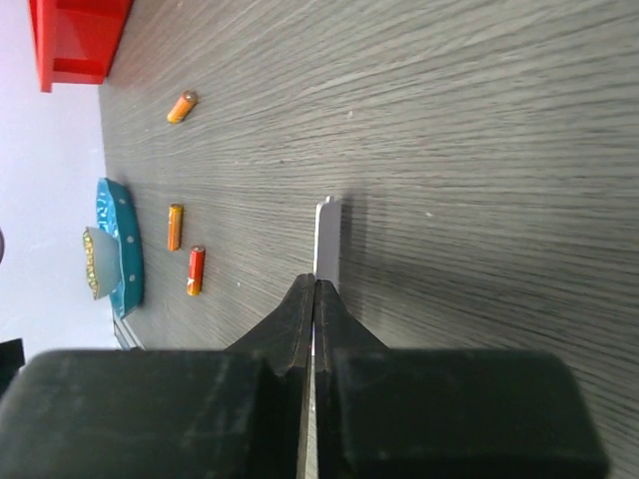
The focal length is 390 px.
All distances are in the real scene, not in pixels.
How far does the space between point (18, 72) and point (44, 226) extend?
0.237 m

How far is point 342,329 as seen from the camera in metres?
0.092

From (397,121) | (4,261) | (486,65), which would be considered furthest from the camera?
(4,261)

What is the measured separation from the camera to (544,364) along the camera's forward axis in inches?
1.34

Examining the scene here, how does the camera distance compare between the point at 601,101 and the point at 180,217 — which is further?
the point at 180,217

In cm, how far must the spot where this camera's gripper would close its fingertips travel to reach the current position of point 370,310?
2.6

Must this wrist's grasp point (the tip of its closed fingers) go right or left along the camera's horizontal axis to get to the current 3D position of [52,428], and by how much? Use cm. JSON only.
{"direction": "left", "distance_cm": 1.8}

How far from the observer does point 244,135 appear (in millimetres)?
227

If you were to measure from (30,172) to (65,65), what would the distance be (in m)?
0.240

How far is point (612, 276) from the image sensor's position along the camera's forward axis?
88 millimetres

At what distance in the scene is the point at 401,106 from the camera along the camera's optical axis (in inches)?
5.18

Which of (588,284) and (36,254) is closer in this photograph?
(588,284)

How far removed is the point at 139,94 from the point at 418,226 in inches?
15.13

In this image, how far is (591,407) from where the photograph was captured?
0.094m

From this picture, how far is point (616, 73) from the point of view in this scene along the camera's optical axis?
8.3 centimetres

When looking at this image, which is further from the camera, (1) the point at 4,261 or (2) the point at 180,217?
(1) the point at 4,261

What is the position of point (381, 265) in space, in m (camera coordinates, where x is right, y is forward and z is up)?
(0.023, 0.148, -0.010)

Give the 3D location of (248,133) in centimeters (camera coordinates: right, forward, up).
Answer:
(-4.2, 22.3, 6.0)

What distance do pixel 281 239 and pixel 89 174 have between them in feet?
1.971

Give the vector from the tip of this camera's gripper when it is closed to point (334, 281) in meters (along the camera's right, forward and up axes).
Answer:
(0.009, 0.018, 0.000)

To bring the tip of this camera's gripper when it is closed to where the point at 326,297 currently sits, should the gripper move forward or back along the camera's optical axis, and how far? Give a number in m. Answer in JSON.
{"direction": "back", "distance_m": 0.032}

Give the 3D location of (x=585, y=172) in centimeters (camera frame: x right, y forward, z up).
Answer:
(6.2, 9.0, 1.6)

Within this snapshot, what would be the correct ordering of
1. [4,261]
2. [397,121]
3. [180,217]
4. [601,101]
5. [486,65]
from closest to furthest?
[601,101] → [486,65] → [397,121] → [180,217] → [4,261]

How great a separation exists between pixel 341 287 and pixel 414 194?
2.22 inches

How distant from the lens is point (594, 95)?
8.7 cm

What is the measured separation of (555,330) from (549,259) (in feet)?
0.060

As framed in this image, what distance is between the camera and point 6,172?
1.965 feet
